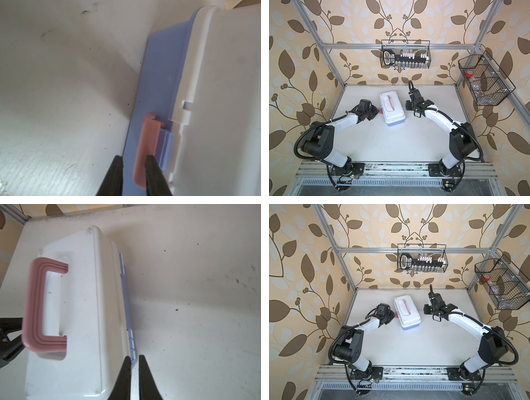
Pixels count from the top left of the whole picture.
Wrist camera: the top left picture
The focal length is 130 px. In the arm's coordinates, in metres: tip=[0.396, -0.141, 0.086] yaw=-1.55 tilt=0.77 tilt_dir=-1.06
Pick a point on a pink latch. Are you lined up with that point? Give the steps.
Pink latch: at (148, 133)
Where the gripper would land if lowered straight down: (91, 130)
Error right in the image: about 0.015 m
Error up in the image: about 0.017 m (as if seen from straight overhead; perspective puts the point's pixel below the landing spot)
Image right, in the arm's axes = (cos(yaw), sin(yaw)) = (cos(-1.55), sin(-1.55)) = (0.021, -1.000)
Image up, in the arm's axes = (-sin(yaw), cos(yaw)) = (1.000, 0.021)
Move = error right * image right + error up * image up = 0.015 * (0.021, -1.000) + 0.017 * (1.000, 0.021) = (0.017, -0.015) m
Goal = tip + move = (0.396, -0.141) + (0.017, -0.015) = (0.413, -0.156) m
Length of the move = sqrt(0.017^2 + (-0.015)^2) = 0.023 m
Lined up (within 0.02 m)? 0.023 >= 0.02, so no
